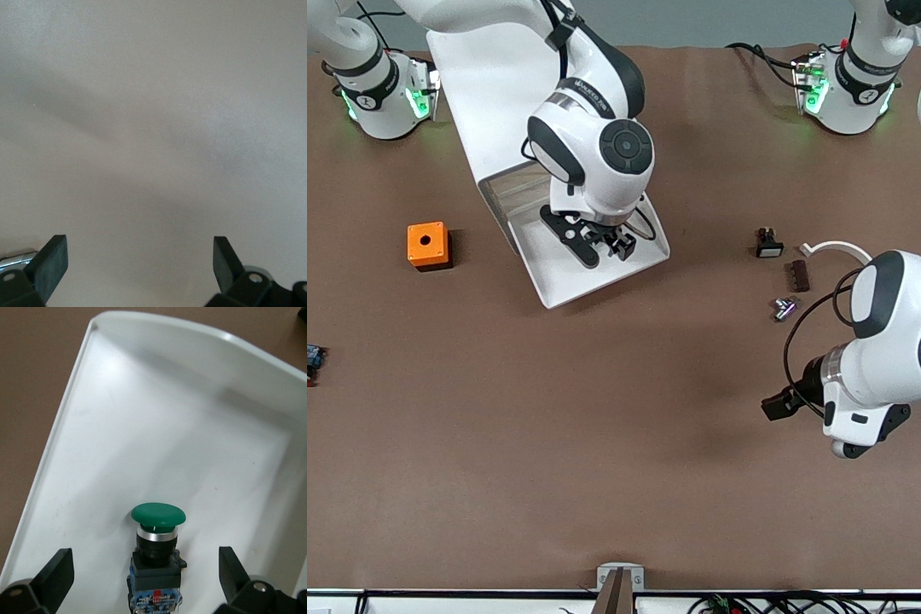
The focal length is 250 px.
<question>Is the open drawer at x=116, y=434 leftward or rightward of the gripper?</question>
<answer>I'm going with left.</answer>
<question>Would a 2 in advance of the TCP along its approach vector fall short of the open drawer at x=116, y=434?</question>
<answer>no</answer>
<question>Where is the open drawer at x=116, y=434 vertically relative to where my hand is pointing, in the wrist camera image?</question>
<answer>About 3.0 in up.</answer>
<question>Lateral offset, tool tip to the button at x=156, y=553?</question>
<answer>Just about 0.3 in right.</answer>
